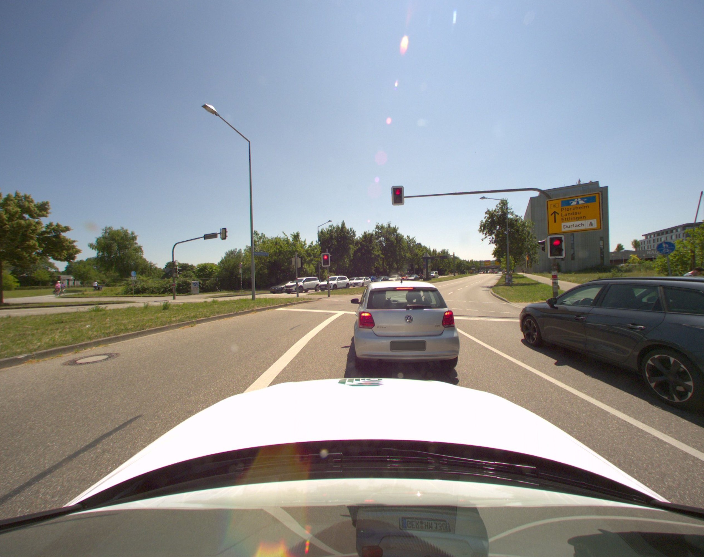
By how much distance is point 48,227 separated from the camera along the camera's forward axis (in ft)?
81.0

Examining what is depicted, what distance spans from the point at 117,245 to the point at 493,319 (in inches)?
2395

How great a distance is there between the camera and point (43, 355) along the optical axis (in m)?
5.47

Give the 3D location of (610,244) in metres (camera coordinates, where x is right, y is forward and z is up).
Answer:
(70.45, 72.19, 9.19)

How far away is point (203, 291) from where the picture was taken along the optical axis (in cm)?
3485

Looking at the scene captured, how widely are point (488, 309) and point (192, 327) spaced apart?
11.7 m

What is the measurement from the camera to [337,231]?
44677 millimetres

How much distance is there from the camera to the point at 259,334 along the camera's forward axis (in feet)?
24.5

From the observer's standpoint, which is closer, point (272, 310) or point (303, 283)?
point (272, 310)

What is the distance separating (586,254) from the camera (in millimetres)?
74800

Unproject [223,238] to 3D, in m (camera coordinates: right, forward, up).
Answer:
(-11.00, 23.17, 3.40)

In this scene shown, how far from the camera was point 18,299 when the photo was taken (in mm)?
29484

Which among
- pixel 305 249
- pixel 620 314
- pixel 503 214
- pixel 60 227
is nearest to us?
pixel 620 314

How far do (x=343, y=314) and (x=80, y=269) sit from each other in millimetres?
107001

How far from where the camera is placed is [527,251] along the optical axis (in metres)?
30.6

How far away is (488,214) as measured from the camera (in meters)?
33.3

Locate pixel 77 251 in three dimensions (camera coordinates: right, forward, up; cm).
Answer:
(-2691, 2677, 262)

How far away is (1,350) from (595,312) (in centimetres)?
1090

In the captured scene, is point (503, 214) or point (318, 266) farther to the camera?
point (318, 266)

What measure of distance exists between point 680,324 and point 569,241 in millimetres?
95309

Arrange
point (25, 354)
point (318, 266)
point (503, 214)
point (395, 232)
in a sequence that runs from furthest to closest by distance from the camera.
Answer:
point (395, 232)
point (318, 266)
point (503, 214)
point (25, 354)

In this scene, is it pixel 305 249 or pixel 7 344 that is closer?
pixel 7 344

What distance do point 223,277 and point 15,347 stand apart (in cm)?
3222
